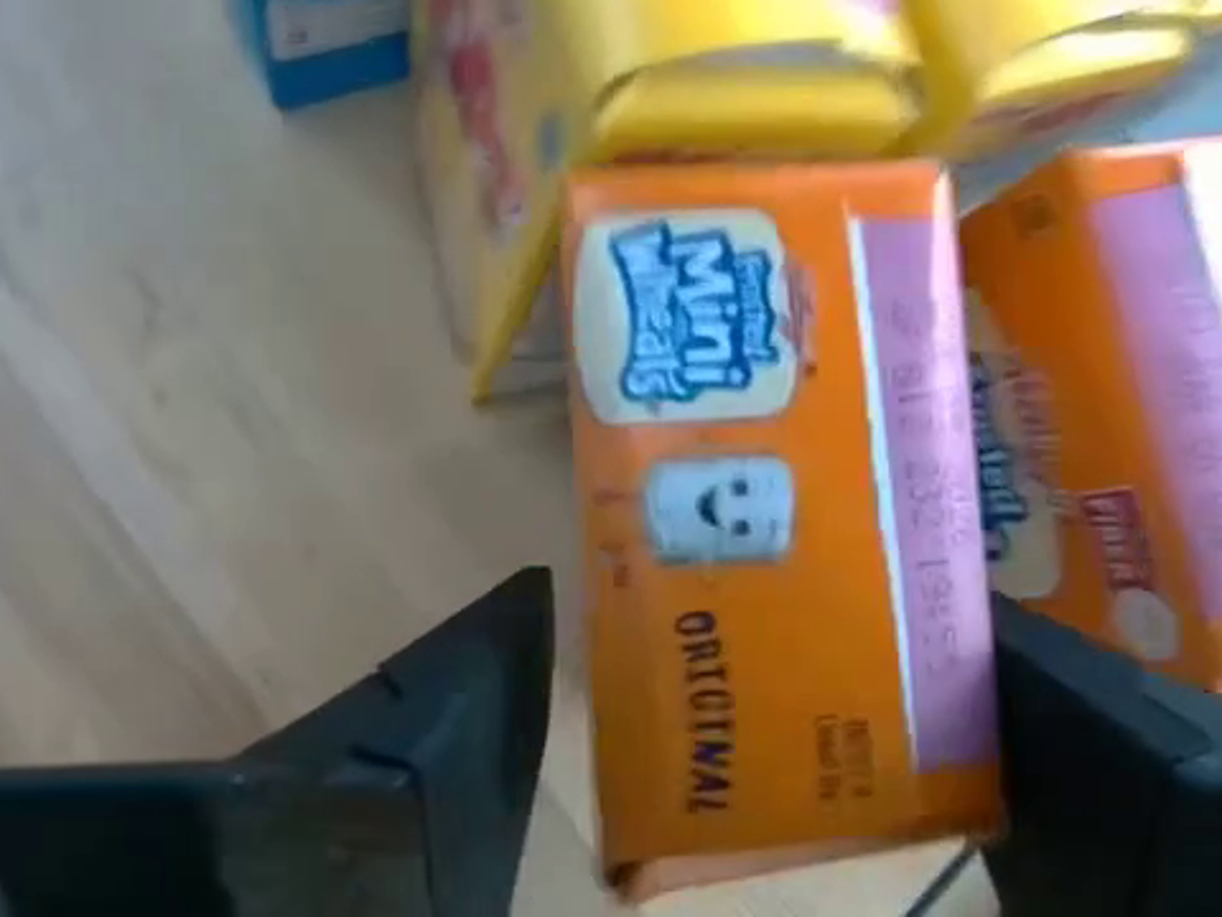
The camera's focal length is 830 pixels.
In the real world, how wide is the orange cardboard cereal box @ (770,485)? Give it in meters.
0.038 meters
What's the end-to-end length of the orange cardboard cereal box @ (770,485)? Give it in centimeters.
6.5 centimeters
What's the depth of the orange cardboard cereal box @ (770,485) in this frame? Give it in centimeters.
7.8 centimeters
